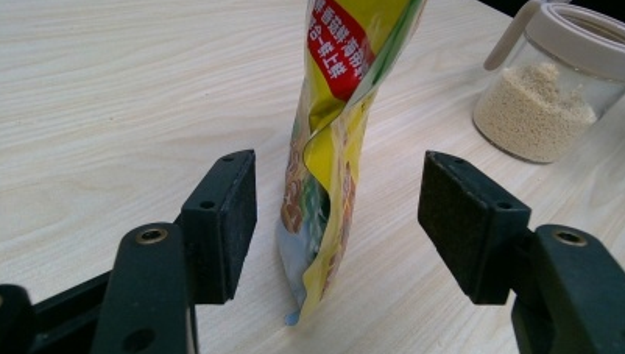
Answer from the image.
- At what distance from the camera does the spot at column 420, row 44 appear? (Unit: centimeters) Answer in a sentence.
- In this image, the depth of the spot at column 420, row 44 is roughly 38.5 centimeters.
- Which is the closer of the two, the spot at column 103, row 334 or the spot at column 465, row 336? Answer in a sentence.
- Of the spot at column 103, row 334 and the spot at column 465, row 336, the one in front from the camera's view is the spot at column 103, row 334.
- Distance from camera: which is greater, the spot at column 555, row 100 or the spot at column 201, row 166? Answer in a sentence.
- Out of the spot at column 555, row 100 and the spot at column 201, row 166, the one further from the camera is the spot at column 555, row 100.
- The spot at column 351, row 97 vs the spot at column 507, row 314: is the first one nearer the camera? Answer yes or no.
- yes
